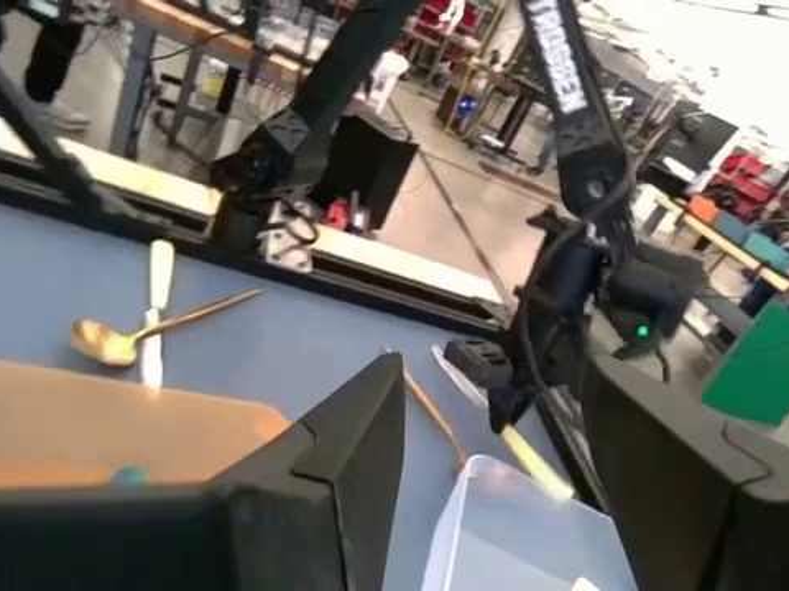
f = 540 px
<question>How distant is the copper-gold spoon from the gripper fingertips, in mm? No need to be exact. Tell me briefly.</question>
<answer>About 380 mm straight-line.</answer>
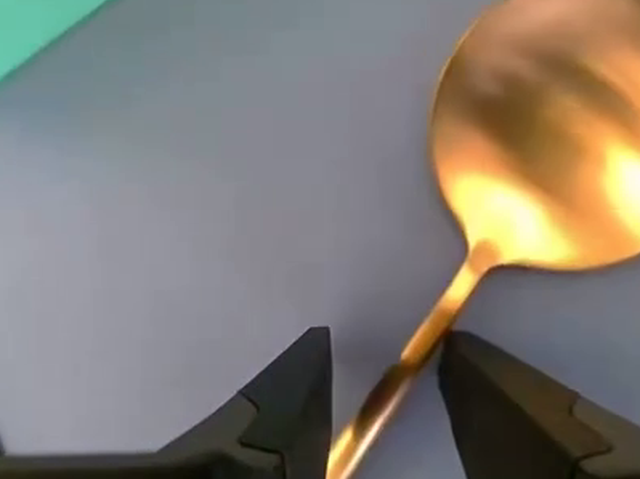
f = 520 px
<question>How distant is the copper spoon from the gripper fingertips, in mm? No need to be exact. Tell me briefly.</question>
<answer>About 61 mm straight-line.</answer>
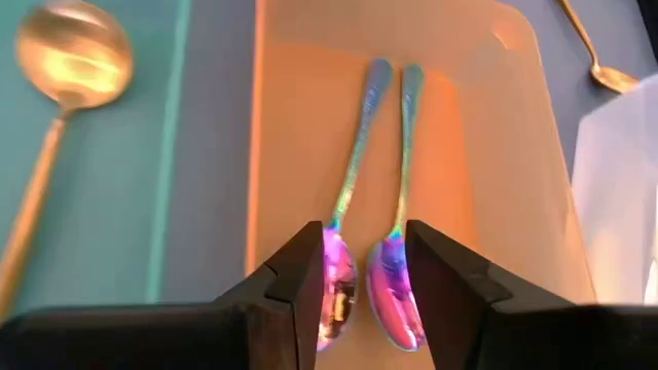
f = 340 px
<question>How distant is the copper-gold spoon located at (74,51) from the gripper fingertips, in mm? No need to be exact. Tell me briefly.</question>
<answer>About 169 mm straight-line.</answer>
